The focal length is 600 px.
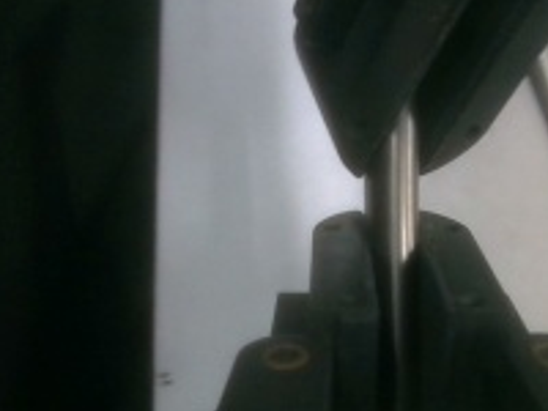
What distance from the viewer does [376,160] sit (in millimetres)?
84

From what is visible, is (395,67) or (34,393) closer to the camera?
(395,67)

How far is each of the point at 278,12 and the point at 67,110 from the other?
3.47 inches

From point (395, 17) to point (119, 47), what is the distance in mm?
171

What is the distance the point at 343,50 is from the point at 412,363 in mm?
45

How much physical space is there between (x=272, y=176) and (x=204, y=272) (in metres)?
0.03

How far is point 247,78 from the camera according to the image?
6.13 inches

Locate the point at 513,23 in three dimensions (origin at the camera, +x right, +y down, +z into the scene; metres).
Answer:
(0.031, -0.024, 0.075)

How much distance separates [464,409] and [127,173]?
0.16 meters

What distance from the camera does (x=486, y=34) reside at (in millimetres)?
78

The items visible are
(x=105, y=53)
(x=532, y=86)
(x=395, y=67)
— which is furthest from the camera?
(x=105, y=53)

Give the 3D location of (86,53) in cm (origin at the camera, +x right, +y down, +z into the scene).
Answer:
(-6.6, -5.4, 22.2)

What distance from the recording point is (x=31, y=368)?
0.583 feet

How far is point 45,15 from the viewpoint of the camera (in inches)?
8.92

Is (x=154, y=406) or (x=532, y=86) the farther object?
(x=532, y=86)

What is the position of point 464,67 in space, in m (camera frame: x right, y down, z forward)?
(0.027, -0.020, 0.083)

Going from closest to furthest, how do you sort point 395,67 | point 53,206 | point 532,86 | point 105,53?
point 395,67 → point 532,86 → point 53,206 → point 105,53

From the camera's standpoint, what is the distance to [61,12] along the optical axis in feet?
0.75

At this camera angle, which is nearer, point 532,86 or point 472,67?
point 472,67

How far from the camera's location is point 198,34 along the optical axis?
0.518ft

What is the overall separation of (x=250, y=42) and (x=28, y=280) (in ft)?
0.32

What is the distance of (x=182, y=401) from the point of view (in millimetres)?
125

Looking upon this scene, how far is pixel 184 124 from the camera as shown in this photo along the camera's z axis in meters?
0.15
